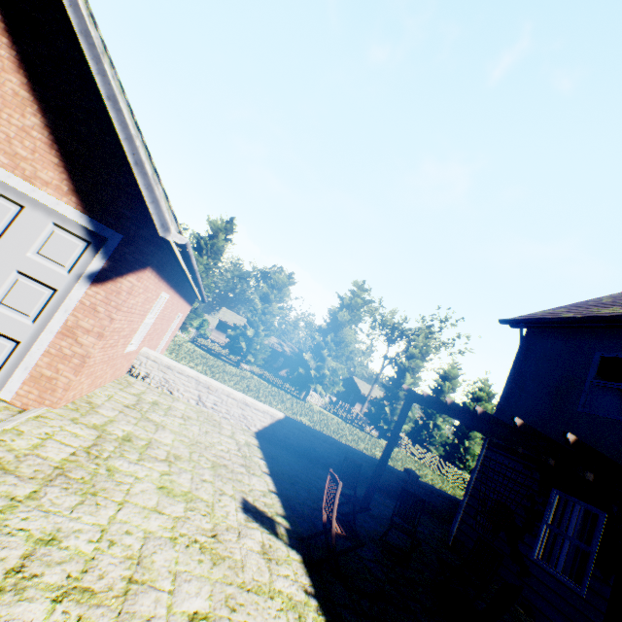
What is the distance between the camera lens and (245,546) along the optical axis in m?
3.91

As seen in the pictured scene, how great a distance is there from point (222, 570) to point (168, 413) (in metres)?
4.56

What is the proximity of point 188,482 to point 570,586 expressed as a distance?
7.63m

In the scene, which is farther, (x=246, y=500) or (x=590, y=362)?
(x=590, y=362)

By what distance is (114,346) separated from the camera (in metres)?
5.92

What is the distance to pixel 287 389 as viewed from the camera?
3322 cm

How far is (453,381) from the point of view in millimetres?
37500

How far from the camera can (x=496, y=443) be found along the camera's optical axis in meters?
8.84

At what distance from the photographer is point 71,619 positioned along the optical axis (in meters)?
2.16

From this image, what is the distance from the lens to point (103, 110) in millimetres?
5227

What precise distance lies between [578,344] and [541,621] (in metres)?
6.25

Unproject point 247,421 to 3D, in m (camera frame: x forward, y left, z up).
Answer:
(9.46, 1.94, -3.36)

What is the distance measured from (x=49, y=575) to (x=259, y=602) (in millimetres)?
1912

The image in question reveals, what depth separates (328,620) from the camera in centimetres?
340

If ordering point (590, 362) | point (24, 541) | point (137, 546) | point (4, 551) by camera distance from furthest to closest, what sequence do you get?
1. point (590, 362)
2. point (137, 546)
3. point (24, 541)
4. point (4, 551)

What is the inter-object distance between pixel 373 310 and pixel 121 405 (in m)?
46.5

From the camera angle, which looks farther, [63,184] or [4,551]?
[63,184]

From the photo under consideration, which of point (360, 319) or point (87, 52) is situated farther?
point (360, 319)

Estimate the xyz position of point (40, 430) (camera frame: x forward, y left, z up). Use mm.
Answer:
(4098, 3566, -1569)

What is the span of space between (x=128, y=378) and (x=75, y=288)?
4111 millimetres

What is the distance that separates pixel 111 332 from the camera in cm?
529

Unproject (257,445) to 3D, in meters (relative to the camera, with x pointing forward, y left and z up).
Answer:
(8.30, 1.44, -3.59)

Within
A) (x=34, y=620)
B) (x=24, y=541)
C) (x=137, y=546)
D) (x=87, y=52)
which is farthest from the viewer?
(x=87, y=52)
